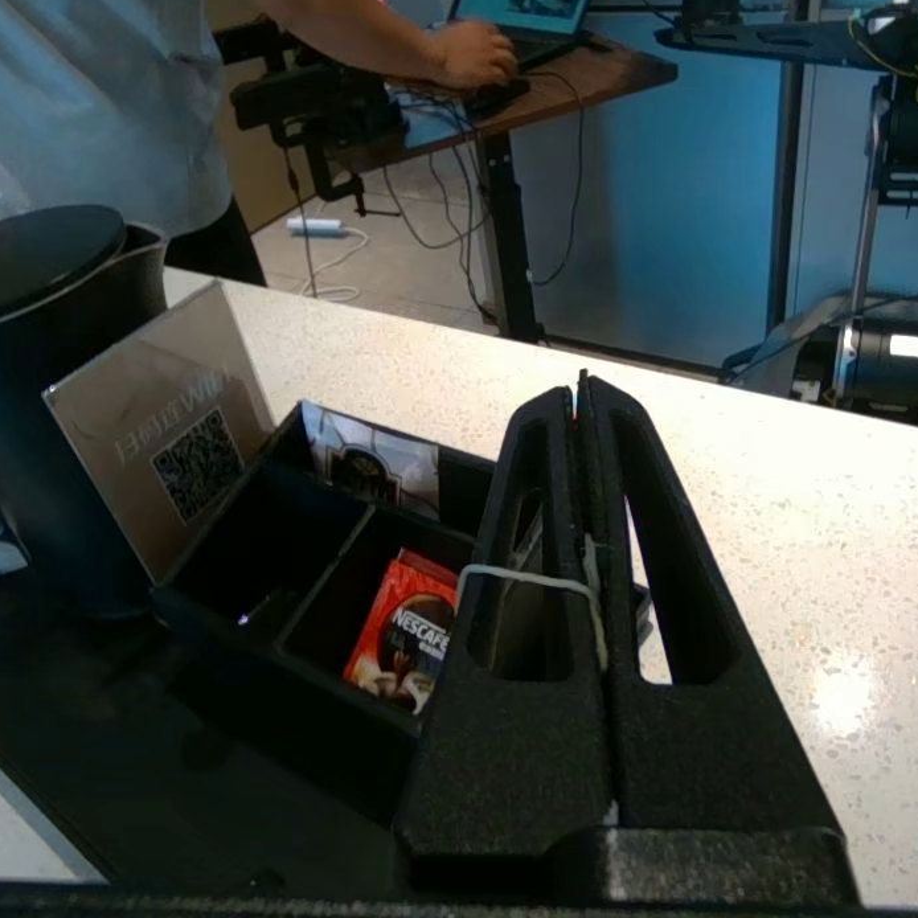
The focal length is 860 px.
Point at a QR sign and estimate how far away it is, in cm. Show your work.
Pixel: (201, 466)
Endpoints: (166, 492), (233, 440)
Span in pixels = sqrt((233 - 166)^2 + (492 - 440)^2) = 85 px
True span ≈ 4.3 cm
Distance = focal length * true span / span in pixels = 860 * 4.3 / 85 = 43.5 cm
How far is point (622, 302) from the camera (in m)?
1.83
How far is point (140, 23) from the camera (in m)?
0.93
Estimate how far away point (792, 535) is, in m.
0.45
